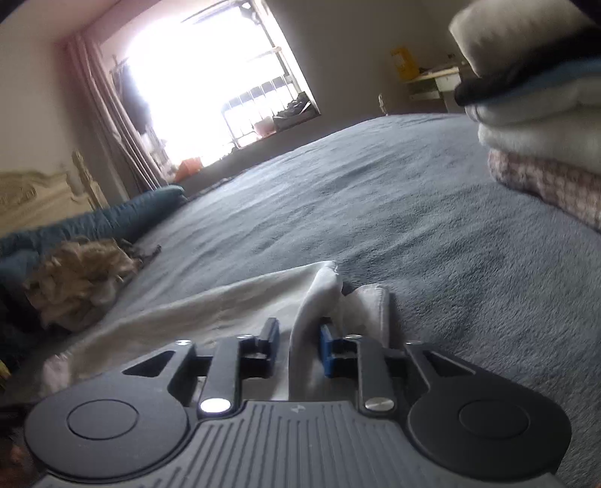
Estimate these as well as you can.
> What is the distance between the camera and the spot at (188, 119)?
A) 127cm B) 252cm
B
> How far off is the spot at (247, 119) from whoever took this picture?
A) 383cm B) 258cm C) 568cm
B
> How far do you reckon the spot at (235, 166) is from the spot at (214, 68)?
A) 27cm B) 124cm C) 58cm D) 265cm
B
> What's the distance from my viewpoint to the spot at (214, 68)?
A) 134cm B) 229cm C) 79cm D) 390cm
B
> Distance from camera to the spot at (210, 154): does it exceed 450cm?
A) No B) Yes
A
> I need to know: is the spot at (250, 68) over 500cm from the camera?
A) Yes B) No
B
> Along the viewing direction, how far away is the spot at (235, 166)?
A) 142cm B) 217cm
B
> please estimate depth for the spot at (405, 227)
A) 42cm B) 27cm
B
